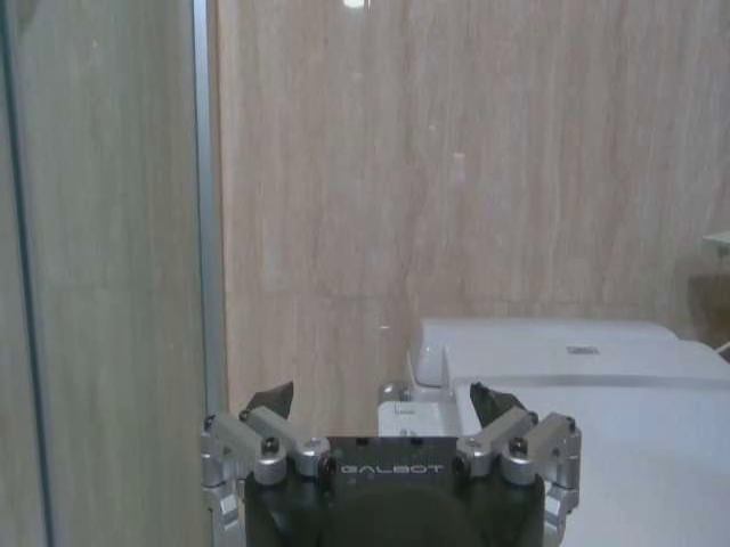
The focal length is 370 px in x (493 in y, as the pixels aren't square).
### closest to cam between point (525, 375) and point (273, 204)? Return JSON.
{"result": "point (525, 375)"}

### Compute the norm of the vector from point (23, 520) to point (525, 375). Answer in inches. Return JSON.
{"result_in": 22.3}

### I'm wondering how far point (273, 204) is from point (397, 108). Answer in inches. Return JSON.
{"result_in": 10.7}

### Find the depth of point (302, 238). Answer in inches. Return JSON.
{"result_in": 28.1}

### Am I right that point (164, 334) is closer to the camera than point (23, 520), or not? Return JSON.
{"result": false}

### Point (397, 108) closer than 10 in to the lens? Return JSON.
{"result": false}

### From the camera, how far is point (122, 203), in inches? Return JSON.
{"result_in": 21.9}

